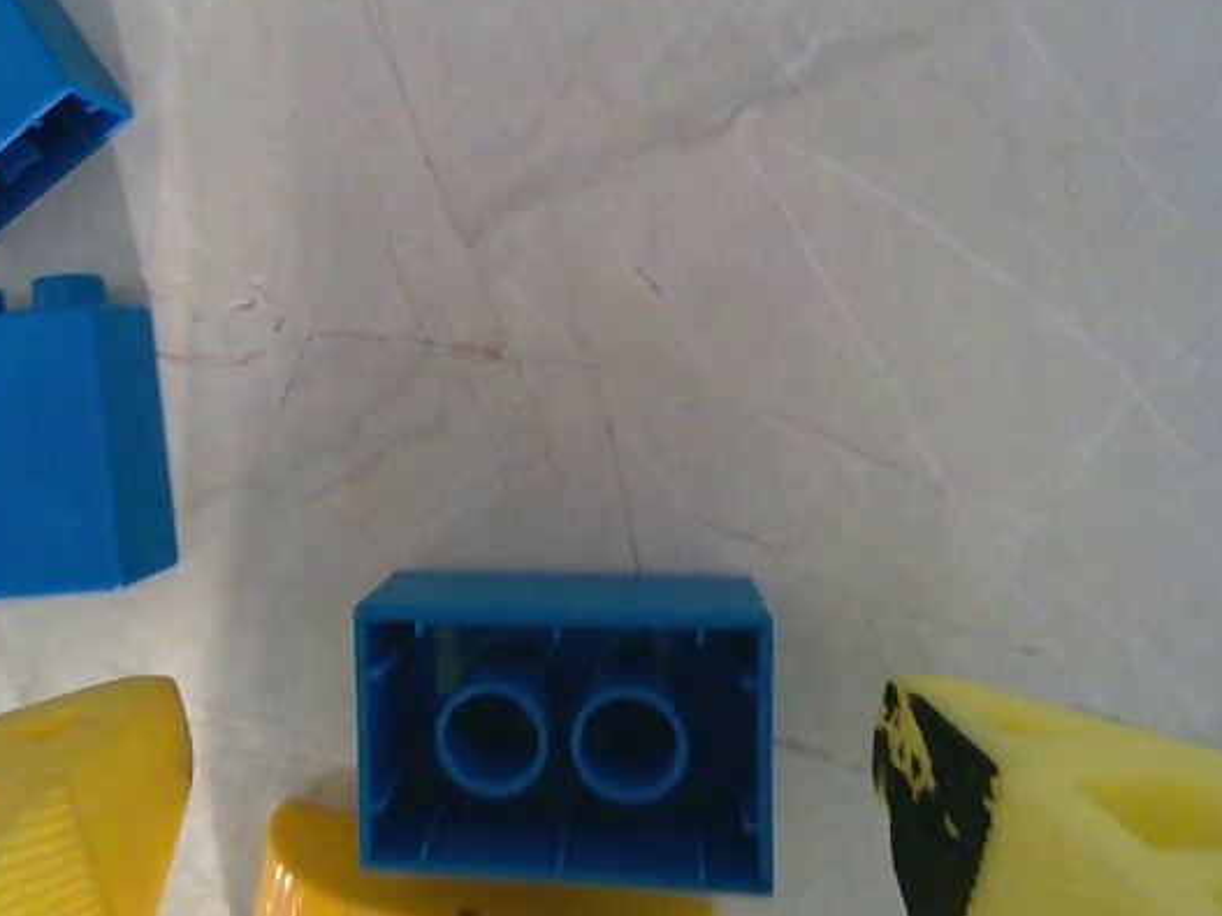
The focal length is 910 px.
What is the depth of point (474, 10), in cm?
12.5
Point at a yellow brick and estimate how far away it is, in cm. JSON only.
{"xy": [307, 877], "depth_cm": 11.7}
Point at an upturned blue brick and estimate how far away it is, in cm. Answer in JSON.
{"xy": [564, 727], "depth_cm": 11.2}
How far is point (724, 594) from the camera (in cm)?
11.1
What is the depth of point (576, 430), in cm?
12.5
